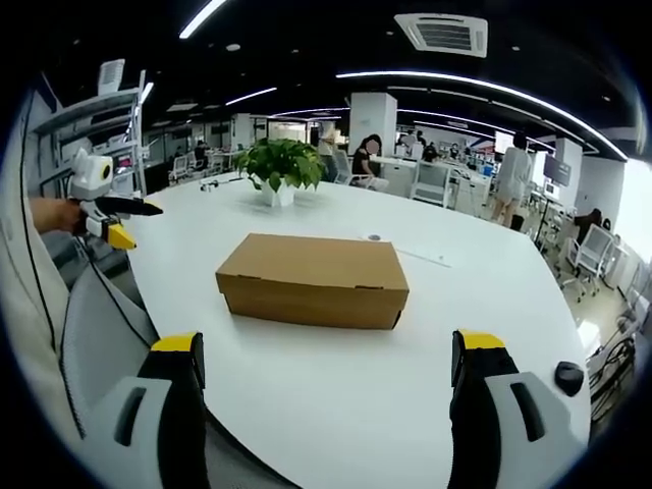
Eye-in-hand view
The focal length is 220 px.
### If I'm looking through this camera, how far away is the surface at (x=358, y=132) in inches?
206.1

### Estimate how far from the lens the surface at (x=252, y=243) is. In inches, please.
15.5

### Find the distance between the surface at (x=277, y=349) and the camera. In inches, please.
11.5

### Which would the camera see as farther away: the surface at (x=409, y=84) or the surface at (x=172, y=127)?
surface at (x=172, y=127)

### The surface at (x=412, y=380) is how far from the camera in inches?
9.5

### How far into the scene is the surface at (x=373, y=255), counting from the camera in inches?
14.6

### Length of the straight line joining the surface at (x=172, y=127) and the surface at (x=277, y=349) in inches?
275.6

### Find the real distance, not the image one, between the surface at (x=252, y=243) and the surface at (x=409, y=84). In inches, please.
211.6

